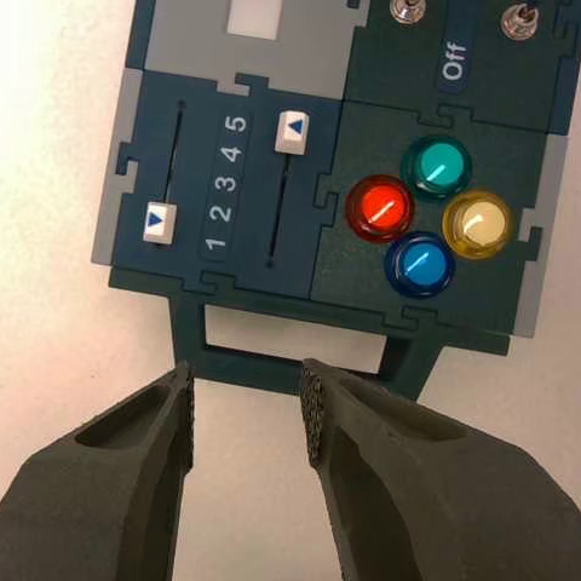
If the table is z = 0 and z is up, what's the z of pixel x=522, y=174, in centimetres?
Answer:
8.6 centimetres.
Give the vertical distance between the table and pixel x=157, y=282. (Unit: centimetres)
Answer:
8.7 centimetres.
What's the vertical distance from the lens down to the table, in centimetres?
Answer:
34.6 centimetres.
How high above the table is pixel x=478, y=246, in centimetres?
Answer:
9.3 centimetres.
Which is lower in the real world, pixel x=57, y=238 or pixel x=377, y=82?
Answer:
Pixel x=57, y=238.
